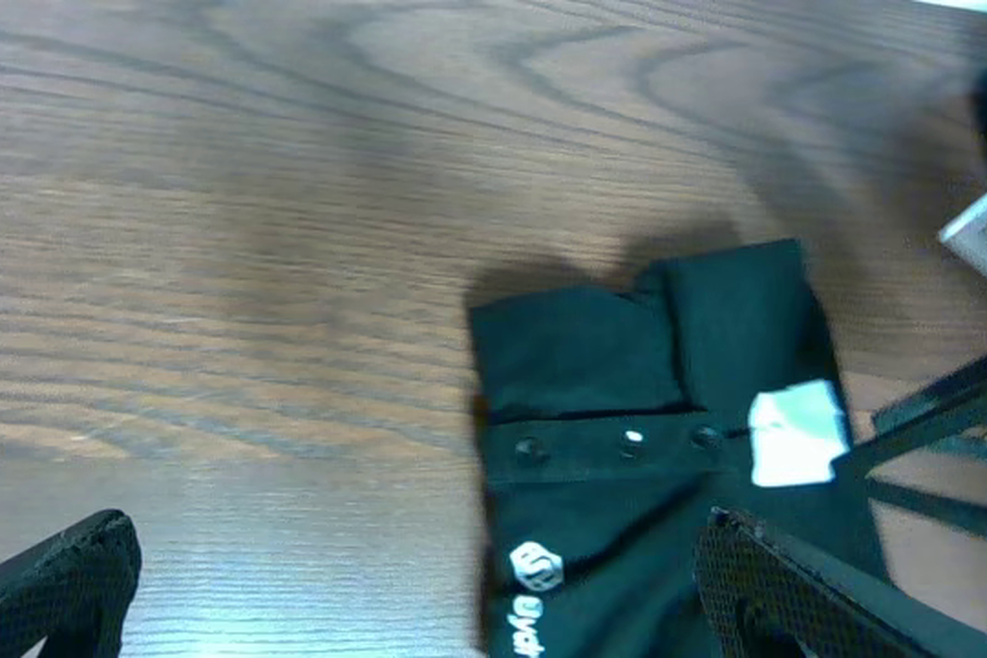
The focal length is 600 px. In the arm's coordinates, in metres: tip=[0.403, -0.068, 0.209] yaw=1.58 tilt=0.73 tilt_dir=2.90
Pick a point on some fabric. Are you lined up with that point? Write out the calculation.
Fabric: pixel (624, 375)
Spot straight below the gripper: (322, 498)
Gap right in the picture ≈ 0.139 m
Gap up in the picture ≈ 0.060 m
Picture right, in the arm's axes = (cos(yaw), sin(yaw)) = (cos(1.58), sin(1.58)) = (-0.009, 1.000)
Picture up, in the arm's axes = (-sin(yaw), cos(yaw)) = (-1.000, -0.009)
Move = gap right * picture right + gap up * picture up = 0.139 * (-0.009, 1.000) + 0.060 * (-1.000, -0.009) = (-0.061, 0.138) m
Goal = tip + move = (0.403, -0.068) + (-0.061, 0.138) = (0.342, 0.070) m
Distance to move = sqrt((-0.061)^2 + 0.138^2) = 0.151 m
Lined up (within 0.02 m)? 0.151 >= 0.02, so no
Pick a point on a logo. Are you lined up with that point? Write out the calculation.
Logo: pixel (538, 574)
Spot straight below the gripper: (322, 498)
Gap right in the picture ≈ 0.097 m
Gap up in the picture ≈ -0.032 m
Picture right, in the arm's axes = (cos(yaw), sin(yaw)) = (cos(1.58), sin(1.58)) = (-0.009, 1.000)
Picture up, in the arm's axes = (-sin(yaw), cos(yaw)) = (-1.000, -0.009)
Move = gap right * picture right + gap up * picture up = 0.097 * (-0.009, 1.000) + (-0.032) * (-1.000, -0.009) = (0.031, 0.097) m
Goal = tip + move = (0.403, -0.068) + (0.031, 0.097) = (0.434, 0.029) m
Distance to move = sqrt(0.031^2 + 0.097^2) = 0.102 m
Lined up (within 0.02 m)? 0.102 >= 0.02, so no
